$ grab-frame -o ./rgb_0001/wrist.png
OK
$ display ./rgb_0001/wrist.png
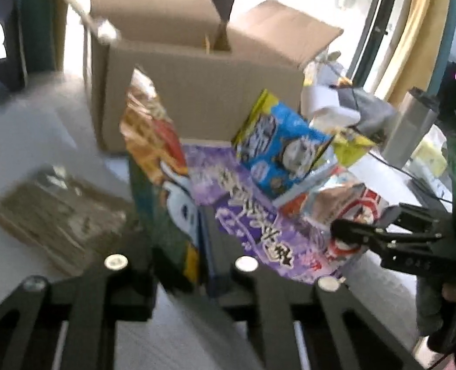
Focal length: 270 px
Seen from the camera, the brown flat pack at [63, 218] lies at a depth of 17cm.
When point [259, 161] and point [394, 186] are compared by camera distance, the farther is point [394, 186].
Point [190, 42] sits 46cm from the camera.
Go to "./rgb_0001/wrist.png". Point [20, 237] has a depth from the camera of 16cm.
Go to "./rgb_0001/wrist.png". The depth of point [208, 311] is 19cm.
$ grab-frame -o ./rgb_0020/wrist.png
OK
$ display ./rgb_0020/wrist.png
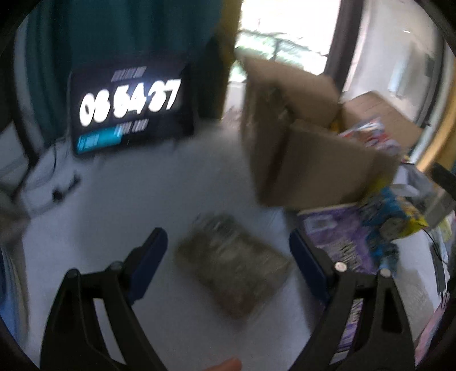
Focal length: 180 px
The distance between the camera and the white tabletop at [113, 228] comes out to 18cm.
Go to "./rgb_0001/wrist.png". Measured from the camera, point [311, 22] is 38cm away.
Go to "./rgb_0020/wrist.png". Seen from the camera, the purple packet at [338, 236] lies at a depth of 18cm.
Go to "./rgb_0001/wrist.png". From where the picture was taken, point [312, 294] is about 7cm away.
